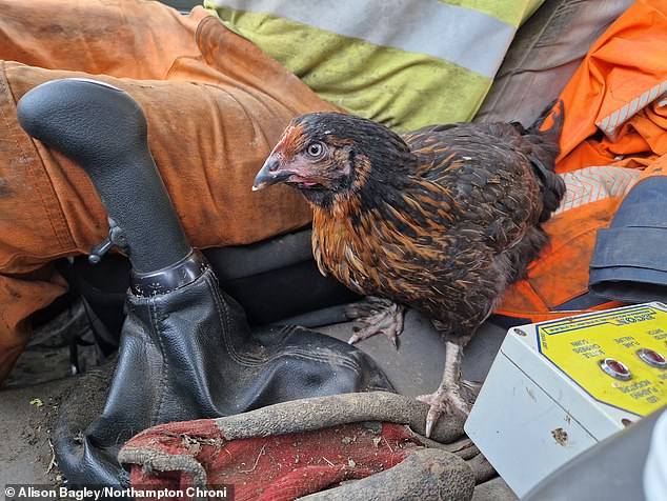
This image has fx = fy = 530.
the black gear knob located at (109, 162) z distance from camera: 0.309 m
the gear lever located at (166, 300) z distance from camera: 0.329 m
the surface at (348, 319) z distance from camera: 0.488 m
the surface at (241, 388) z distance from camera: 0.347 m
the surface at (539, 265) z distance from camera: 0.486 m
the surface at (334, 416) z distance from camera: 0.310 m
